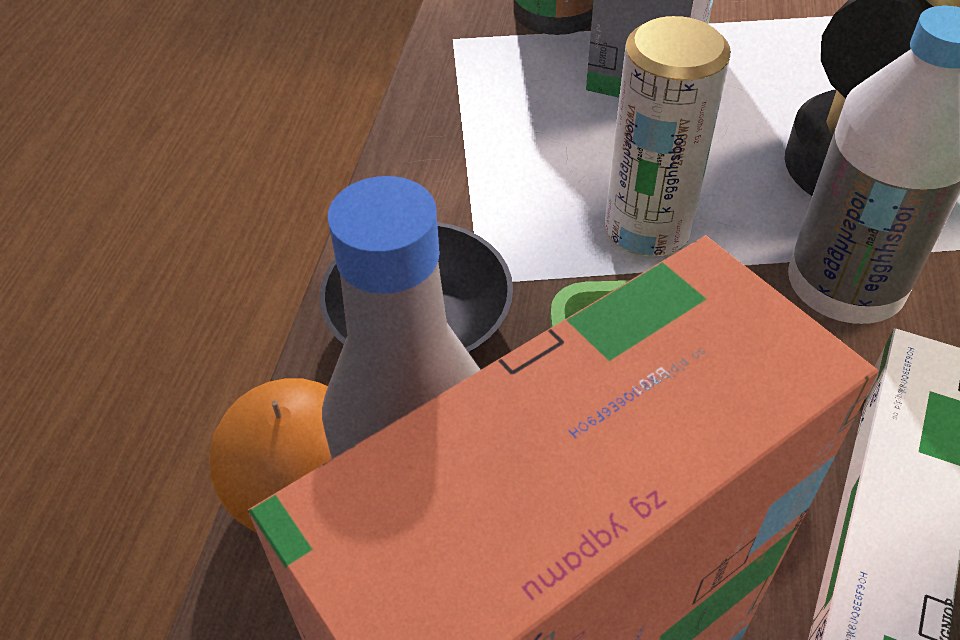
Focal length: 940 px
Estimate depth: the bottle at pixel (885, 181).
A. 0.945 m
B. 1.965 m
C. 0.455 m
C
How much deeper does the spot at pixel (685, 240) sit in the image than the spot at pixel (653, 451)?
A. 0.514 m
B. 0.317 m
B
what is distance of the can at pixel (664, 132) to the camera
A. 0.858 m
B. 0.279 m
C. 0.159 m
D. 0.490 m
D
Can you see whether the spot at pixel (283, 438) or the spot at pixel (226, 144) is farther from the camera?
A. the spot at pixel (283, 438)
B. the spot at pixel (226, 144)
B
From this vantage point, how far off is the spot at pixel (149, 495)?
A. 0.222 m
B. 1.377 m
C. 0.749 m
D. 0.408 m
B
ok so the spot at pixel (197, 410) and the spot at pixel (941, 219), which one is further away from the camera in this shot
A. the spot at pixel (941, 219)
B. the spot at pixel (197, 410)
B
